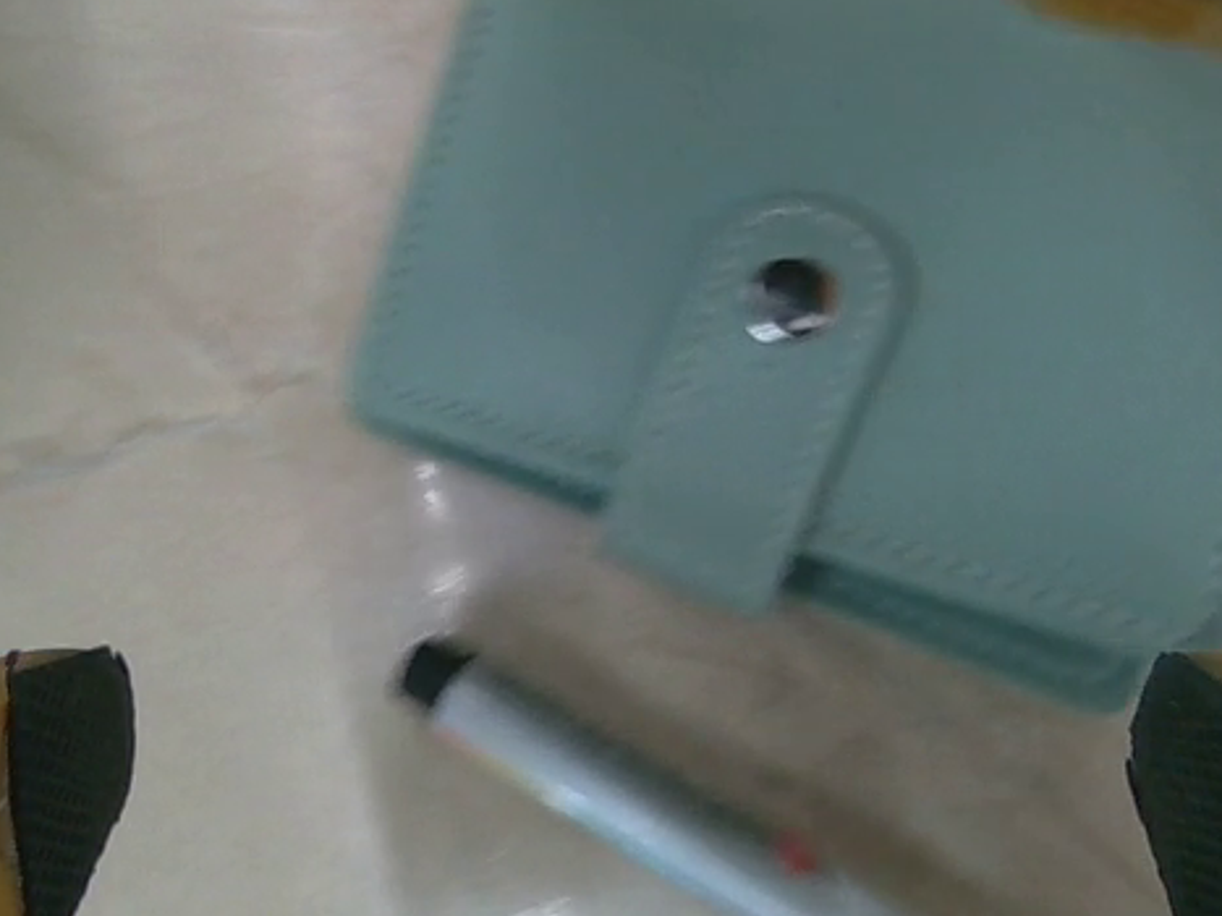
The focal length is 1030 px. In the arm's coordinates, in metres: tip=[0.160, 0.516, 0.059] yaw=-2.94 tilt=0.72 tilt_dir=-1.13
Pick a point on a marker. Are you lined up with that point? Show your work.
Marker: pixel (754, 872)
Spot straight below the gripper: (697, 681)
Gap right in the picture ≈ 0.006 m
Gap up in the picture ≈ -0.022 m
Picture right, in the arm's axes = (cos(yaw), sin(yaw)) = (cos(-2.94), sin(-2.94)) = (-0.980, -0.200)
Picture up, in the arm's axes = (-sin(yaw), cos(yaw)) = (0.200, -0.980)
Move = gap right × picture right + gap up × picture up = 0.006 × (-0.980, -0.200) + (-0.022) × (0.200, -0.980) = (-0.010, 0.020) m
Goal = tip + move = (0.160, 0.516) + (-0.010, 0.020) = (0.150, 0.536) m
Length of the move = √((-0.010)² + 0.020²) = 0.022 m
Lined up (within 0.02 m)? 0.022 ≥ 0.02, so no
